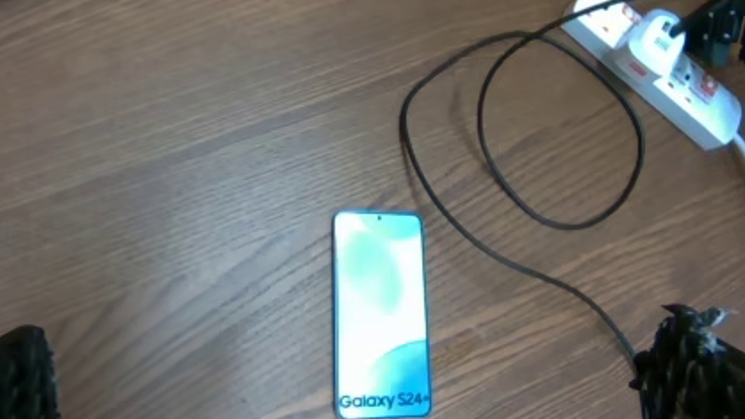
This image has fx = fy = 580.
If the phone and the white plug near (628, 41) swapped places, which one would move rightward in the picture, the white plug or the phone? -> the phone
If this photo were rotated 90 degrees clockwise, would the white plug be below or above the phone? -> below
